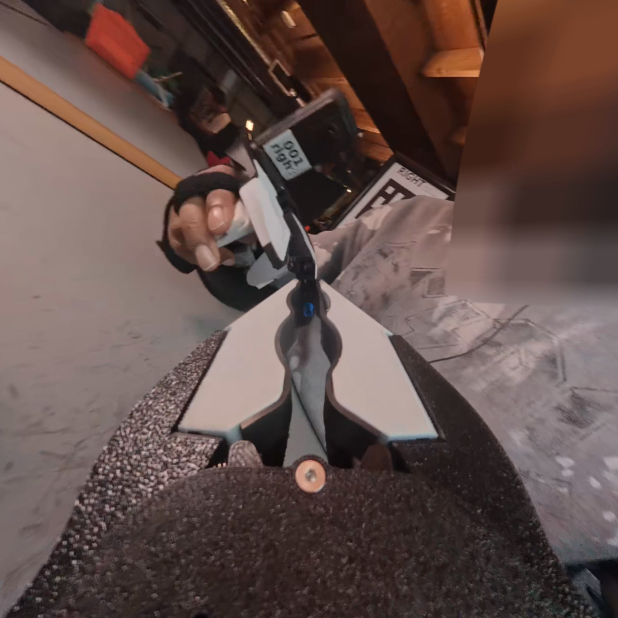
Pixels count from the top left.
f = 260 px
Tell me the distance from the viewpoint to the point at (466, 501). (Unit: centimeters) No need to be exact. 5cm, roughly.
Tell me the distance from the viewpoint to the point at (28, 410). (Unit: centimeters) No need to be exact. 13cm, roughly.
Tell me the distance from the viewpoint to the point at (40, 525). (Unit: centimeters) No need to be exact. 11cm, roughly.
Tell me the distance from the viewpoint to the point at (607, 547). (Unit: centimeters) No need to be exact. 17cm, roughly.
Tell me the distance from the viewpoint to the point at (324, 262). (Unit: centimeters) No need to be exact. 41cm, roughly.
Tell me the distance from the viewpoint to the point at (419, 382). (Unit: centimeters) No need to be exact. 8cm, roughly.
